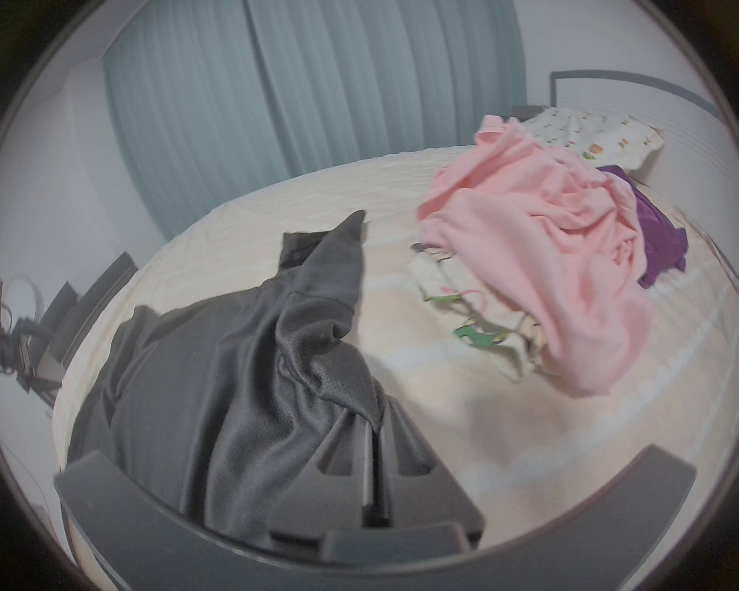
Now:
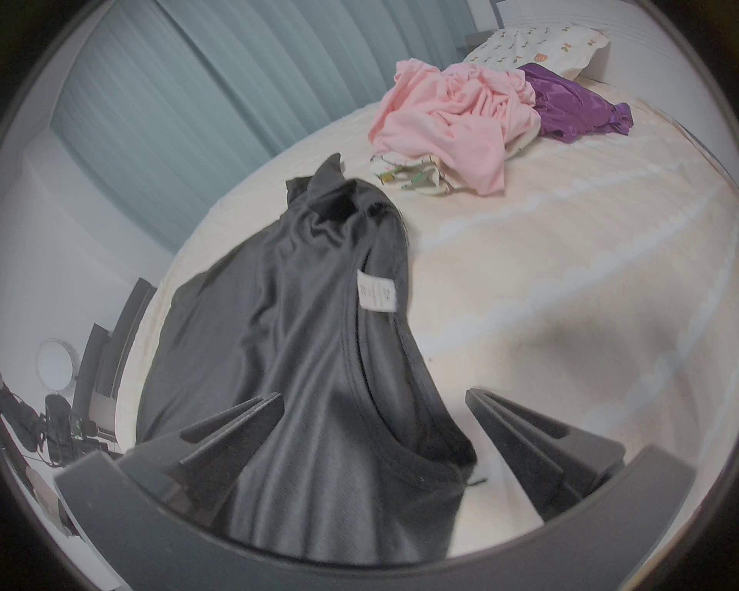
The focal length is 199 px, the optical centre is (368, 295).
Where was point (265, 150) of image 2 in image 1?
[286, 165]
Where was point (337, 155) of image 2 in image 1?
[361, 213]
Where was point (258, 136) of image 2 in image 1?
[284, 150]
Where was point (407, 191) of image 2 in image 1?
[467, 346]
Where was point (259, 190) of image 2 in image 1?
[261, 214]
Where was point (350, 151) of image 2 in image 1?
[379, 209]
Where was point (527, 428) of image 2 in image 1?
on the gripper
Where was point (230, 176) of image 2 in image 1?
[244, 181]
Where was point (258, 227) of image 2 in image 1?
[237, 278]
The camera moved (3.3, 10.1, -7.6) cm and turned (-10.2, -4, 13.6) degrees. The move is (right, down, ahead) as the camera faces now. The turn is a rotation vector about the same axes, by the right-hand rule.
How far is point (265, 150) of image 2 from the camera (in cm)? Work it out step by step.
In image 1: (286, 165)
Lens distortion: too large to triangulate
Depth by eye ≈ 111.6 cm
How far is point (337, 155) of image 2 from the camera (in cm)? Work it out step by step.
In image 1: (361, 213)
Lens distortion: too large to triangulate
Depth by eye ≈ 30.4 cm
